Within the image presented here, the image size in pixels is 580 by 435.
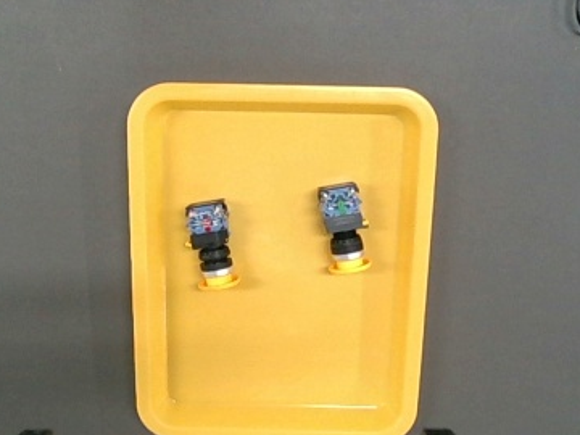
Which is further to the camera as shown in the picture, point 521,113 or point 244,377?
point 244,377

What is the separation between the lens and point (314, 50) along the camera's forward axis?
549 millimetres

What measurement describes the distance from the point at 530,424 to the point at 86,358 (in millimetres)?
445

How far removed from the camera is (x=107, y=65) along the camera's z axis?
549mm

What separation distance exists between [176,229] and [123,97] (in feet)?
0.420

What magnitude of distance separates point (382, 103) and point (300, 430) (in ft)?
1.028

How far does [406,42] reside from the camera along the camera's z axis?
0.550m

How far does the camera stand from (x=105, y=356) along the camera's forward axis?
0.600 meters

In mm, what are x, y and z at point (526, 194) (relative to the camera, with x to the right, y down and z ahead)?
(215, -21, 577)

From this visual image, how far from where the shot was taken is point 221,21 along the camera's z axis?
0.544 meters

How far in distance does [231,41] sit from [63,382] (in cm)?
36.6

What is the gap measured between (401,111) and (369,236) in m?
0.116

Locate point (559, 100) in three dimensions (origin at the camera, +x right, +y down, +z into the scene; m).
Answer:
(0.238, -0.103, 0.561)

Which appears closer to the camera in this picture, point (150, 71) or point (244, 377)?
point (150, 71)

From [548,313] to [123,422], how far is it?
0.429 meters

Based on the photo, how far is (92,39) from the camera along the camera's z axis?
1.785 feet

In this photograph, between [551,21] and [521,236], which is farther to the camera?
[521,236]

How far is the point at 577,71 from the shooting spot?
55.7 centimetres

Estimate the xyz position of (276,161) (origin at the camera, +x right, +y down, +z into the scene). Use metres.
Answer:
(-0.013, -0.050, 0.566)

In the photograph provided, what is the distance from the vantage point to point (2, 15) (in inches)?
21.20

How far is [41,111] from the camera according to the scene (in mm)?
555
